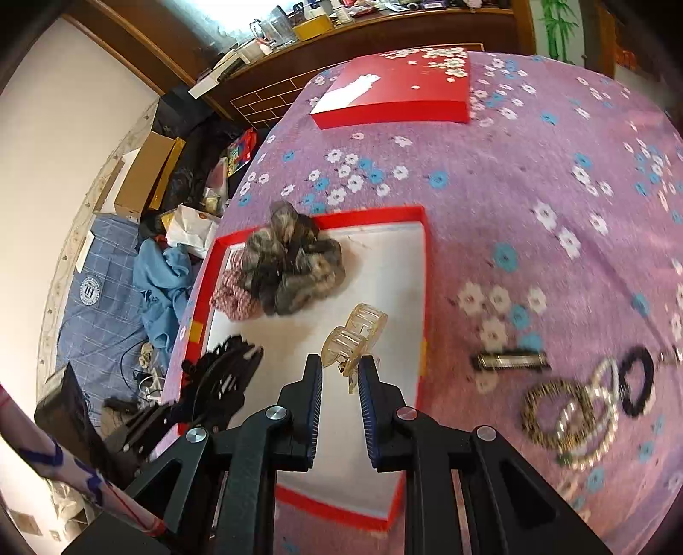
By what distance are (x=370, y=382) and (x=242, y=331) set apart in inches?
8.56

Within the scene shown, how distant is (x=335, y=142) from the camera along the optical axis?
0.334 m

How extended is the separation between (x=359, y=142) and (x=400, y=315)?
0.808 ft

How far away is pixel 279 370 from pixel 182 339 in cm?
19.1

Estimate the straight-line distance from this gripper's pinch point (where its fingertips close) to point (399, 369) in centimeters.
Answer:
8.6

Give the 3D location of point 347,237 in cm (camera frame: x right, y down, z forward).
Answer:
(1.0, -5.7, 25.9)

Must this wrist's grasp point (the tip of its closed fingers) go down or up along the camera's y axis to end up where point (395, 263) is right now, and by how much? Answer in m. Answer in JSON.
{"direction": "up", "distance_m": 0.065}

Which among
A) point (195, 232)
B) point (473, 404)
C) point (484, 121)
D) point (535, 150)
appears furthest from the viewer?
point (195, 232)

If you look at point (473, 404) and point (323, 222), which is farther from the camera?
point (323, 222)

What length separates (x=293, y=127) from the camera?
392 millimetres

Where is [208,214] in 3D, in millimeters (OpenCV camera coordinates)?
(-467, -295, 845)

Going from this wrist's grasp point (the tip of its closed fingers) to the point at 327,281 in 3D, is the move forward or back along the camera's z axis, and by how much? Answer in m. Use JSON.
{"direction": "forward", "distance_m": 0.084}

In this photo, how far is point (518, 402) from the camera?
152 mm

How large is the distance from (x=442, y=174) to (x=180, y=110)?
1.224m

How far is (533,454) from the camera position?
129mm

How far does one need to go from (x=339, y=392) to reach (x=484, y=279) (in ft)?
0.508

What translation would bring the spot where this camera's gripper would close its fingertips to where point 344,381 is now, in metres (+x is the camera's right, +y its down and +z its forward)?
(0.005, 0.036, 0.082)

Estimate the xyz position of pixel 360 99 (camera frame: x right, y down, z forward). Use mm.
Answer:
(33, -282, 300)

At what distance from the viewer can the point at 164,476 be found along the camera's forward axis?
1.77 inches

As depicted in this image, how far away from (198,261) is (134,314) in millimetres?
508

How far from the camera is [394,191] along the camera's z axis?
0.861 ft

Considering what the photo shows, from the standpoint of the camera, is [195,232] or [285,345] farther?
[195,232]

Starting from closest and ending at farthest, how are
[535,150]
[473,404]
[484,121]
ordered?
1. [473,404]
2. [535,150]
3. [484,121]

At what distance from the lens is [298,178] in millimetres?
339

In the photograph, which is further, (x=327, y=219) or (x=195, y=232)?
(x=195, y=232)

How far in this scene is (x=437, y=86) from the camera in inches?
9.86

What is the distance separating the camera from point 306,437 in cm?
6.9
